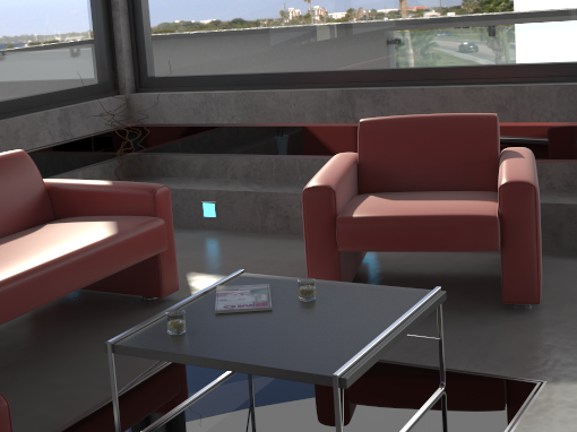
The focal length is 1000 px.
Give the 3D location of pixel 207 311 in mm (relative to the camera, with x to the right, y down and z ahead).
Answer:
(-329, 387, 4094)

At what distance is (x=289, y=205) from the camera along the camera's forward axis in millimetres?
6984

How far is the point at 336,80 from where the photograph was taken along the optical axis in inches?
283

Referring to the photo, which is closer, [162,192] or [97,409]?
[97,409]

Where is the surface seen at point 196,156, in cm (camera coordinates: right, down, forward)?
(-71, -46, 771)

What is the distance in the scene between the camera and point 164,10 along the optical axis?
776 centimetres

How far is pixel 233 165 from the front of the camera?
7573mm

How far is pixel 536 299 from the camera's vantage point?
16.9 ft

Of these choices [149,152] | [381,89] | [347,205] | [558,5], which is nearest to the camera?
[347,205]

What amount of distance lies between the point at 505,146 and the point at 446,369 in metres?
2.48

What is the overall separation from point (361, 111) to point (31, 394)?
340 cm

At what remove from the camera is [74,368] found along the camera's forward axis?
473 cm

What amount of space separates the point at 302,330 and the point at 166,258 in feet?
6.38

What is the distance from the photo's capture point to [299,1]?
7.23 metres

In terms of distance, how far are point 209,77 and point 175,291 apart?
243cm

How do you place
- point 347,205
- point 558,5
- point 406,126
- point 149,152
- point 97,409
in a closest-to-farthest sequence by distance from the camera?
point 97,409 → point 347,205 → point 406,126 → point 558,5 → point 149,152

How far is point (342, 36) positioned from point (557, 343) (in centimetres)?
313

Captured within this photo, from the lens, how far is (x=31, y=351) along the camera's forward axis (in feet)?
16.4

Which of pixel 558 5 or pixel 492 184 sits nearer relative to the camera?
pixel 492 184

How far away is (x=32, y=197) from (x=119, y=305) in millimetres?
803

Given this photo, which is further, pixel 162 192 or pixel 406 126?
pixel 406 126

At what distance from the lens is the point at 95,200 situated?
5.66m

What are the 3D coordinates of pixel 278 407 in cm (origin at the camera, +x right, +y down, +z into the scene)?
(-4, 78, 419)
